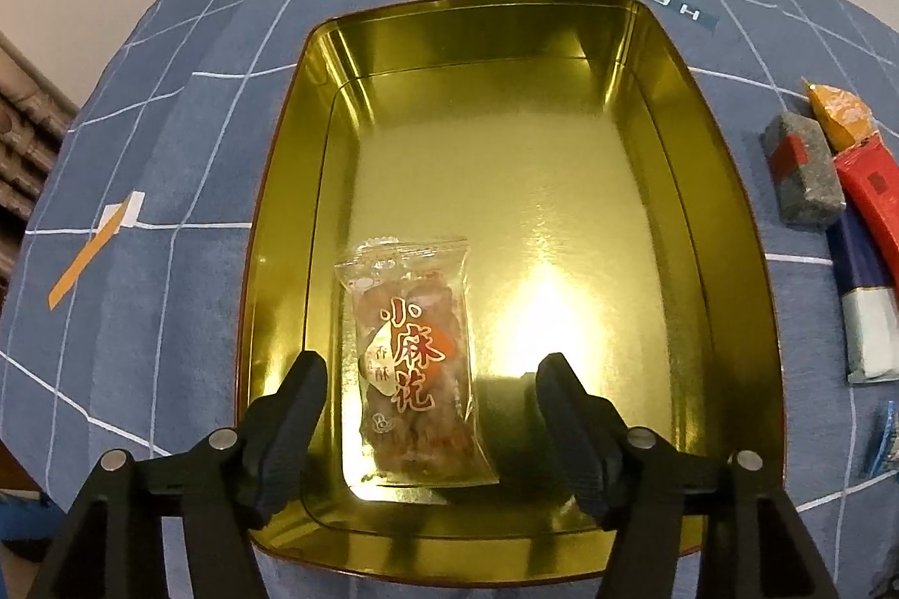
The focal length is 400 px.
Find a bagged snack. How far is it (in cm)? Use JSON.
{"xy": [419, 432], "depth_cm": 12.9}
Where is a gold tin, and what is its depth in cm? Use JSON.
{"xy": [543, 128], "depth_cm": 18.9}
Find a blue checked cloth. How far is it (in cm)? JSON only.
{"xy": [129, 364], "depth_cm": 17.3}
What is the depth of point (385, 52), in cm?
20.0
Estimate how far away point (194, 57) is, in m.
0.283
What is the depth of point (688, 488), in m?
0.060
